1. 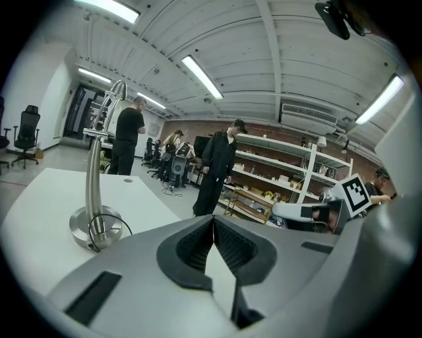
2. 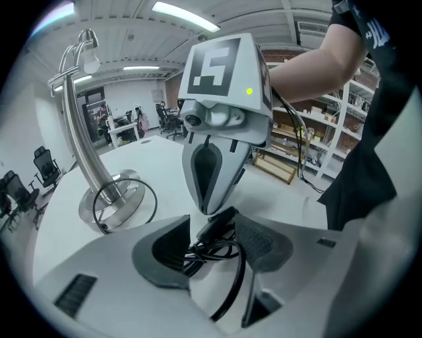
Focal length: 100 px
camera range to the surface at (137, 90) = 10.0 feet
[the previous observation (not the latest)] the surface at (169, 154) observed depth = 8.2 feet
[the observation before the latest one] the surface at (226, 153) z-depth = 4.6 feet
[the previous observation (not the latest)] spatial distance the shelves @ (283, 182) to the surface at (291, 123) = 4.9 feet
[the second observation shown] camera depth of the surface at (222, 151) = 0.4 feet
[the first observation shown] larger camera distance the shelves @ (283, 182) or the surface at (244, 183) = The surface at (244, 183)
